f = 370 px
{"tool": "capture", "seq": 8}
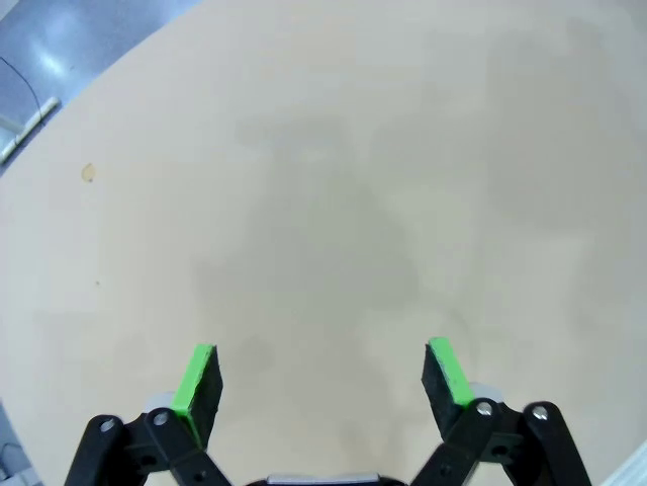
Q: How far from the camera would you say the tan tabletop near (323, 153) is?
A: 0.265 meters
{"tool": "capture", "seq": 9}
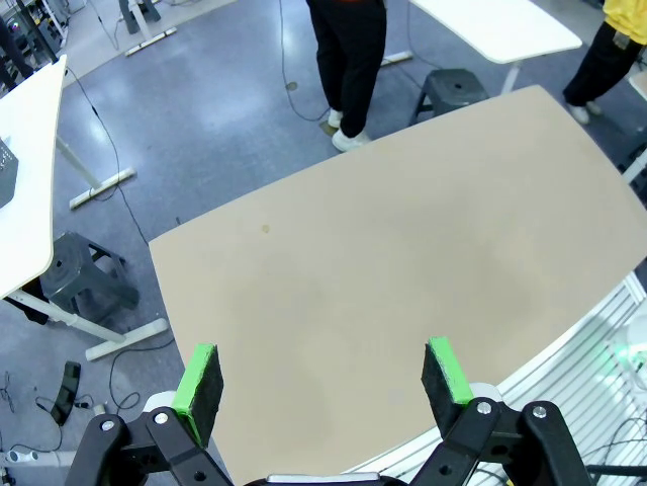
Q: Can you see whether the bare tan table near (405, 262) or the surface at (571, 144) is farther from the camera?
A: The surface at (571, 144)
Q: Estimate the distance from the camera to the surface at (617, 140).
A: 1.933 meters
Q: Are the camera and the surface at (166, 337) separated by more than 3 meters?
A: No
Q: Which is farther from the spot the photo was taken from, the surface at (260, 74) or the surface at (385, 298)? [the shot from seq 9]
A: The surface at (260, 74)
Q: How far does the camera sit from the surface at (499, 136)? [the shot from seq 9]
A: 0.840 meters
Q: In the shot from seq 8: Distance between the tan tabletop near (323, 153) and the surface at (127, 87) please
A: 0.207 meters
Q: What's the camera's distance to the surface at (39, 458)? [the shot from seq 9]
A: 0.859 meters
